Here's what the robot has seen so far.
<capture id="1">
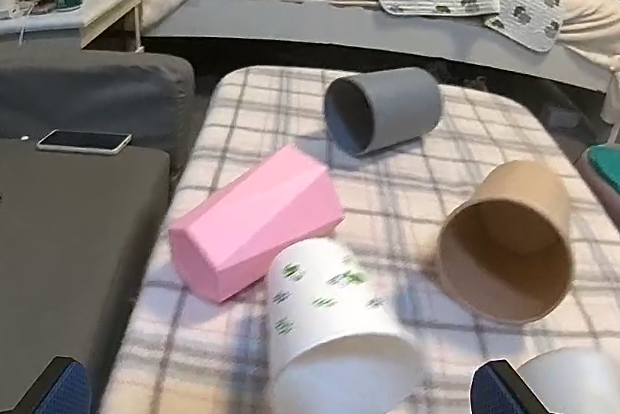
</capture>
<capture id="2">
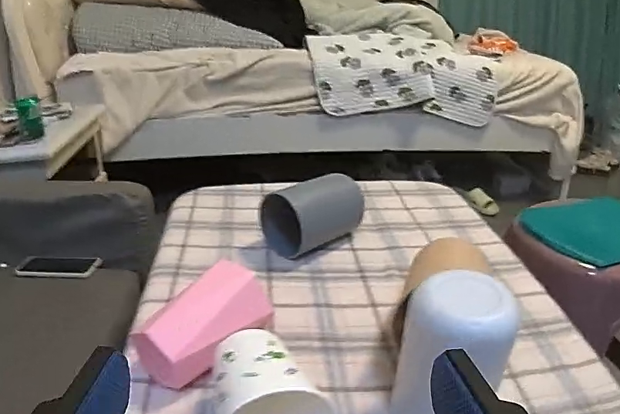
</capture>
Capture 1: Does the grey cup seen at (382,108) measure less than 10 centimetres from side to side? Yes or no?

yes

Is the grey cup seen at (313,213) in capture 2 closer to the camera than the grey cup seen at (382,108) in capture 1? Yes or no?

no

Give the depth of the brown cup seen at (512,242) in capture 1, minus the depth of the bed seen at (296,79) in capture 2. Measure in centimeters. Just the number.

-120.6

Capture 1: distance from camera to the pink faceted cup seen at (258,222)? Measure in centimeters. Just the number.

26.6

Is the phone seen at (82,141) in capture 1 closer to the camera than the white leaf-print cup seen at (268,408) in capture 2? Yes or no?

no

